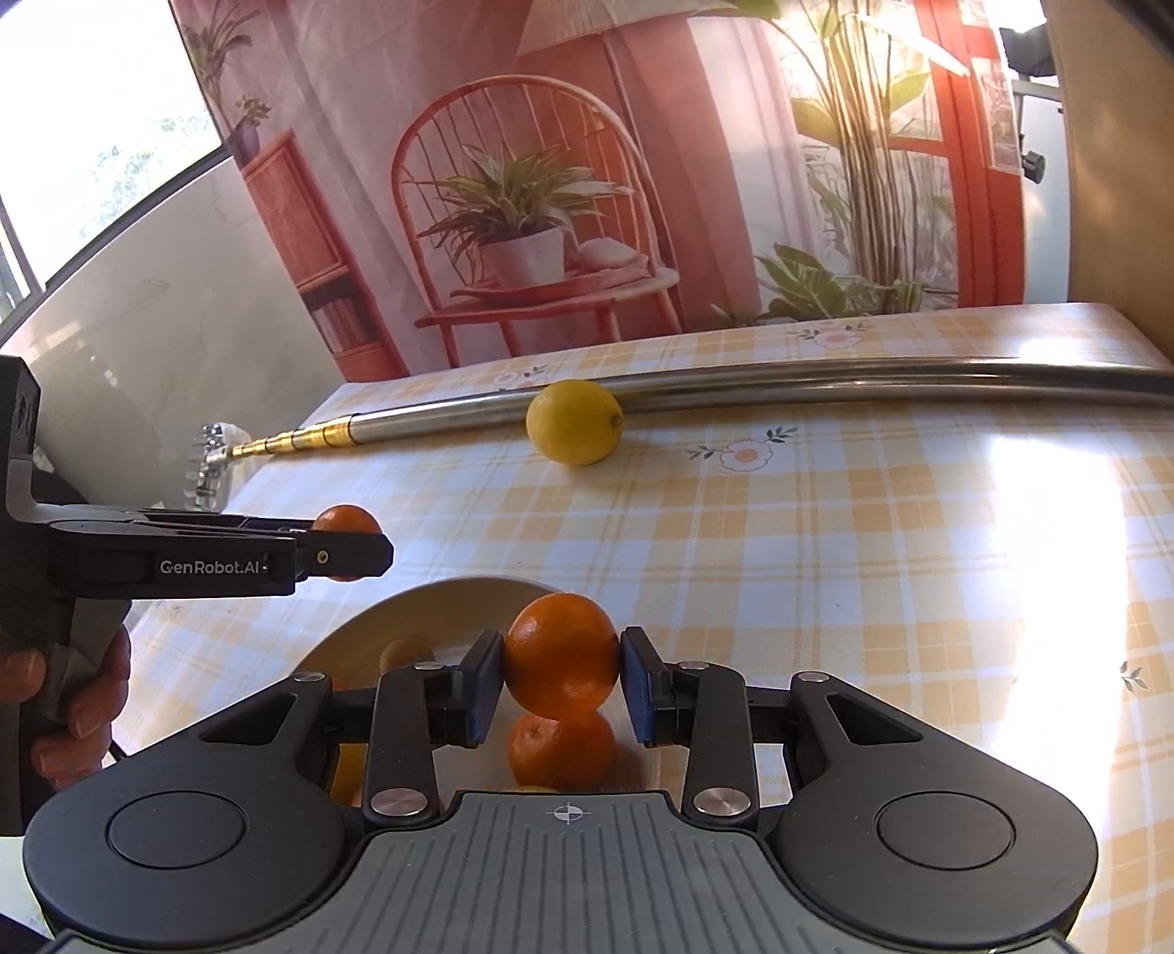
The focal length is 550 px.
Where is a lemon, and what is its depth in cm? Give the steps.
Position in the image: (572, 419)
Opposite edges: (526, 423), (623, 423)
Span in the image = 623 - 526 = 97 px
Physical span: about 6.0 cm
Distance from the camera = focal length * physical span / span in the image = 550 * 6.0 / 97 = 34.0 cm
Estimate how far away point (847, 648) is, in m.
0.199
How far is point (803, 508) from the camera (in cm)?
26.4
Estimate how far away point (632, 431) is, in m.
0.367
